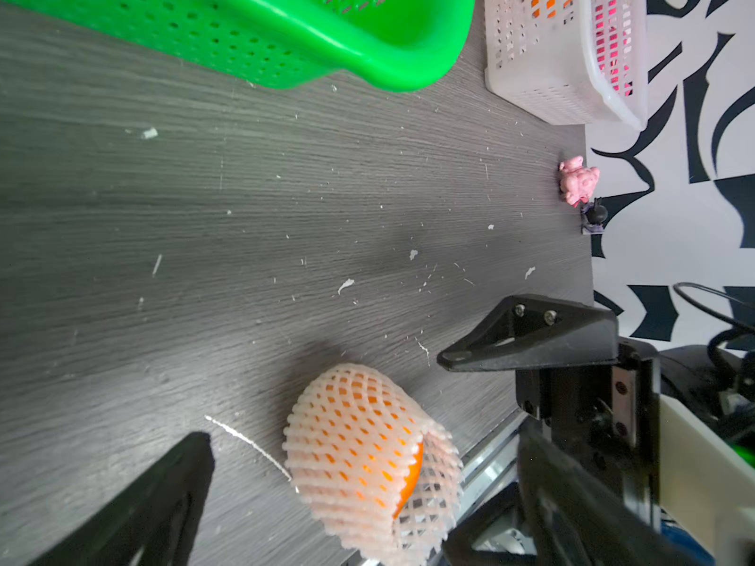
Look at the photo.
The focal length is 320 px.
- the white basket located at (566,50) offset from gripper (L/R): right by 0.177 m
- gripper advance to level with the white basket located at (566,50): 0.253 m
